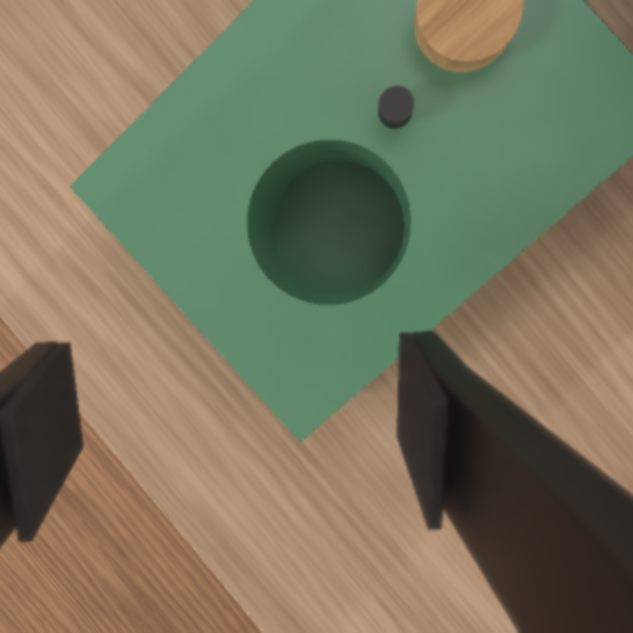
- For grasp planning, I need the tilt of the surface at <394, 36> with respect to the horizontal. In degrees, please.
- 0°
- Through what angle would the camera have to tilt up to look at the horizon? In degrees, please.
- 82°
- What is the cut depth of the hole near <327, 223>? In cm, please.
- 5.9cm
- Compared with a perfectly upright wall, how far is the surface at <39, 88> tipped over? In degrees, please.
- 90°
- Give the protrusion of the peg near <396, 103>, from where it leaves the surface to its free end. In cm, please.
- 1.3cm
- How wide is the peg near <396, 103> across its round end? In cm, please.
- 1.1cm
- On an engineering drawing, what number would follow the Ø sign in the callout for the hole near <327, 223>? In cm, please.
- 5.4cm
